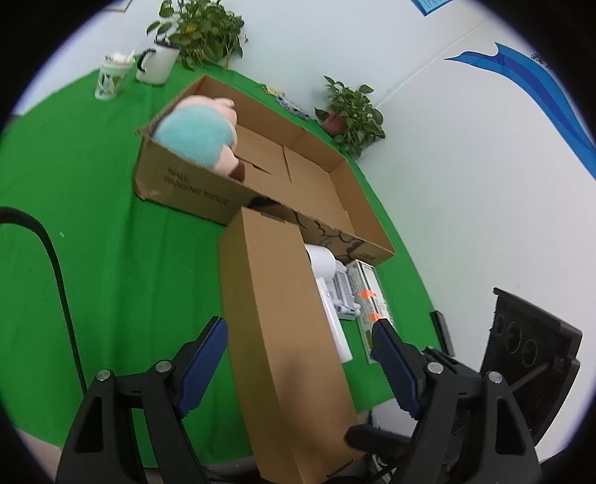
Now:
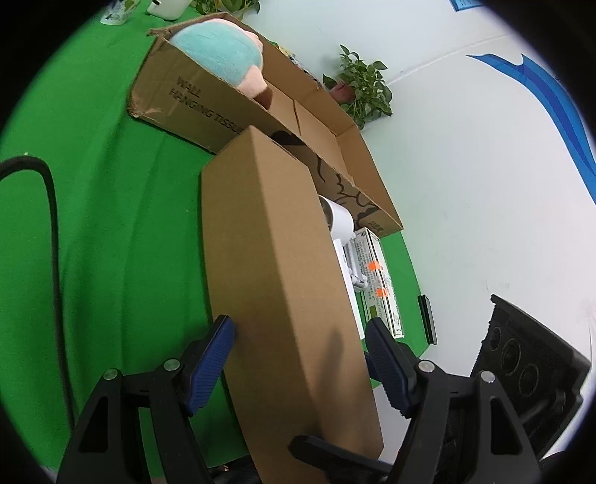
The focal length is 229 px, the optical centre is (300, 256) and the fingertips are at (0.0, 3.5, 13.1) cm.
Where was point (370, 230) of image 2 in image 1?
[362, 261]
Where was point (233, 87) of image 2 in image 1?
[210, 171]
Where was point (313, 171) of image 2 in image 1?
[295, 222]
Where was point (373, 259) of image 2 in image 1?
[365, 288]
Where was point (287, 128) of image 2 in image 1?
[261, 194]
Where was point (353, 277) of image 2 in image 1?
[342, 308]
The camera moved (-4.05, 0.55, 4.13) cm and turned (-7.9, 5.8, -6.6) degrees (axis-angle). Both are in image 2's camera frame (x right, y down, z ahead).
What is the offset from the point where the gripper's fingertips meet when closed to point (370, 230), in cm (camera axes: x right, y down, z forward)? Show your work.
Same point in image 1: (362, 261)
Lens distortion: small
With the camera's turn undone = (362, 261) rotated by (7.9, -5.8, 6.6) degrees = (339, 235)
Shift in x = 339 - 370 = -31 px
Pixels from centre = 339 - 300 = 39 px
Depth = (focal length * move right - pixels from centre * move ahead) / shift = (229 * (-4.05) - 39 * 4.13) / (-31) = (-927.45 - 161.07) / (-31) = -1088.52 / (-31) = 35.1 cm
Right of the camera ≈ 11.2 cm
Down from the camera ≈ -4.2 cm
Offset = (right, down, depth) - fingertips = (11.2, -4.2, 35.1) - (0.0, 3.5, 13.1) = (11.2, -7.7, 22.0) cm
Between the fingers? no
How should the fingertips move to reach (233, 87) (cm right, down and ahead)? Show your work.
Same point in image 1: (210, 171)
Lens distortion: too large to triangulate
Estimated depth ≈ 11.7 cm
Right of the camera ≈ -4.5 cm
Down from the camera ≈ -11.3 cm
Offset = (right, down, depth) - fingertips = (-4.5, -11.3, 11.7) - (0.0, 3.5, 13.1) = (-4.5, -14.8, -1.4) cm
Between the fingers? no
